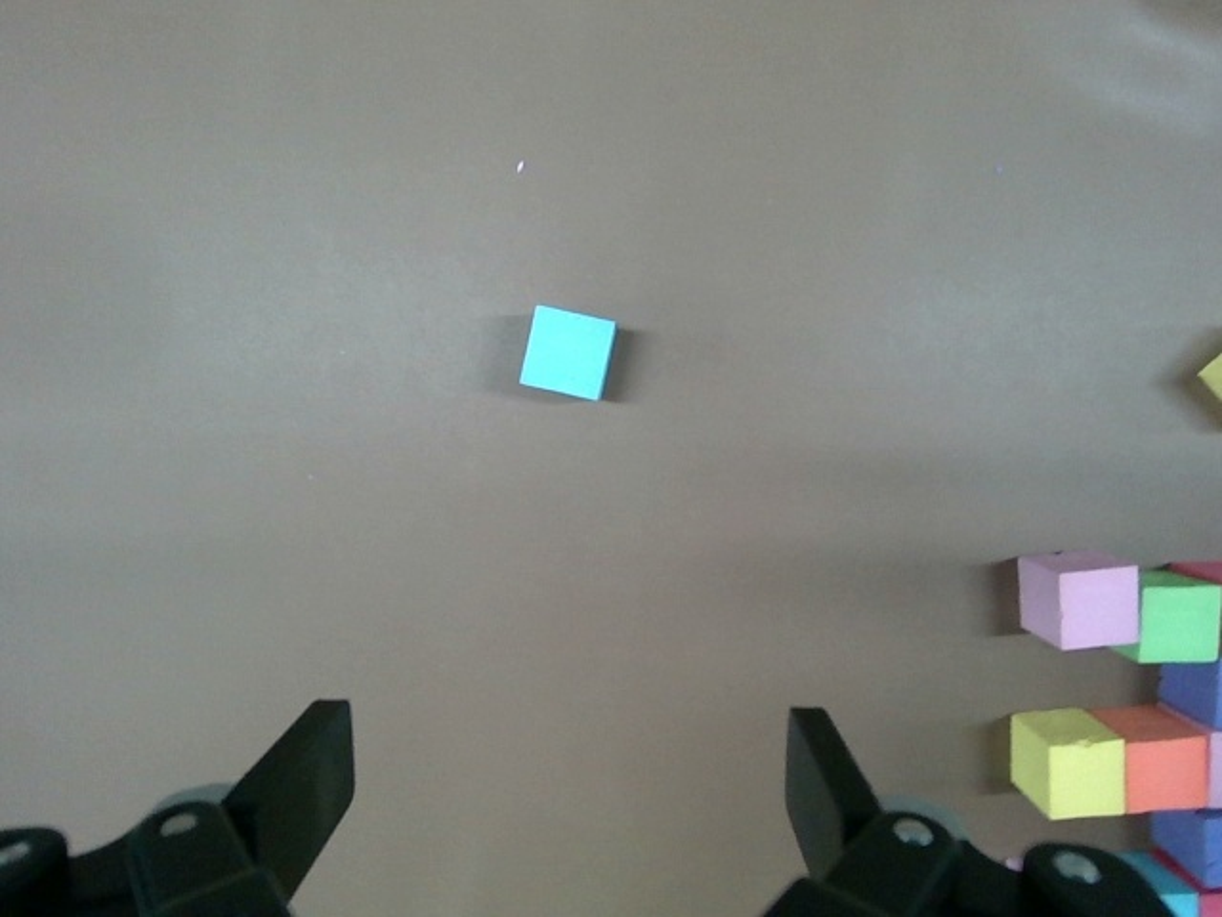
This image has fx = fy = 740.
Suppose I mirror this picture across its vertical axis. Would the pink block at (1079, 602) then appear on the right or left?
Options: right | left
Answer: left
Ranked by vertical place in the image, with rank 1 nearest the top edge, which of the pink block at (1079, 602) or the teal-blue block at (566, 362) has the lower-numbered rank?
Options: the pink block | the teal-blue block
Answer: the teal-blue block
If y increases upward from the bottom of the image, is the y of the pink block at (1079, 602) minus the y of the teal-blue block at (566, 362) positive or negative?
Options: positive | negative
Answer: negative
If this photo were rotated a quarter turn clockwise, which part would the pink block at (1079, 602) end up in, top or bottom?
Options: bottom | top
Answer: bottom
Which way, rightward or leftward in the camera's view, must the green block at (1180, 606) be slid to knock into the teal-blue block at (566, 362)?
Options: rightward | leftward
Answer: leftward
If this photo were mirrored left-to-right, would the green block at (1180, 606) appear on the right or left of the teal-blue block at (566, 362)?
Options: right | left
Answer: left
